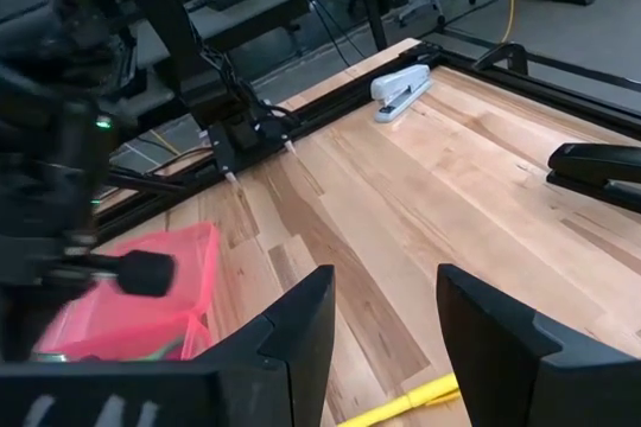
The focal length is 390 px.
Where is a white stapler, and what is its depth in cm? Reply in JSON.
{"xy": [398, 88], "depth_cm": 60.9}
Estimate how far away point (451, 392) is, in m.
0.29
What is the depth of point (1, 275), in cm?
20.4
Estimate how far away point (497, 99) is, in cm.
55.6
